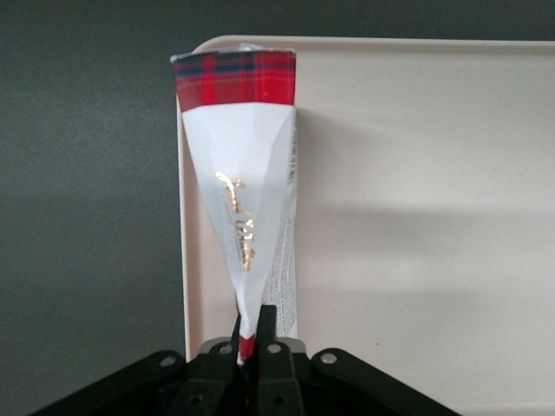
Checking: how far is pixel column 60, row 27 from my camera right now? Use centimeters. Just the number.

20.7

what is distance of pixel column 140, row 53 to the camera
Use centimeters. Just the number.

21.0

How far from pixel column 409, row 51 is pixel column 182, row 287? Use centimeters. Just the number.

21.7

How far away from the viewer does pixel column 409, row 51 sit? Use centimeters. Just the number.

21.4

Please verify whether the lens is less than 10 cm from pixel column 414, row 300.

No

depth of pixel column 400, row 251
Use centimeters. Just the number.

23.3

